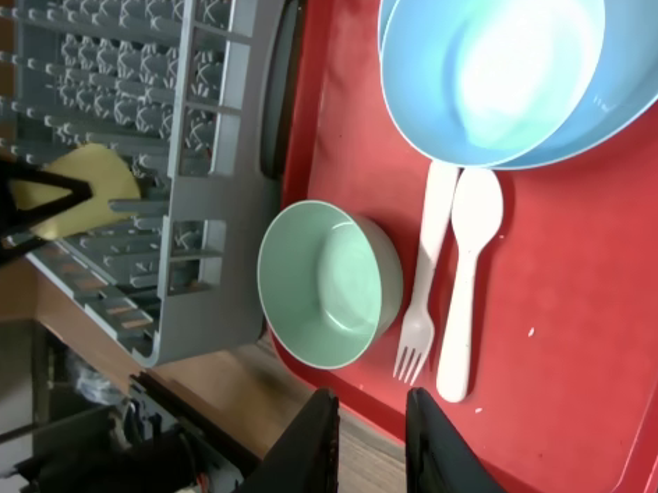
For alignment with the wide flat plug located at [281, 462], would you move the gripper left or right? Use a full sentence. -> This photo doesn't show any wide flat plug.
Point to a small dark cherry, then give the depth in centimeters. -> The camera can't see the small dark cherry from here.
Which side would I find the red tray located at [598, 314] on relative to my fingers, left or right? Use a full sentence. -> Relative to the end effector, the red tray located at [598, 314] falls on the right.
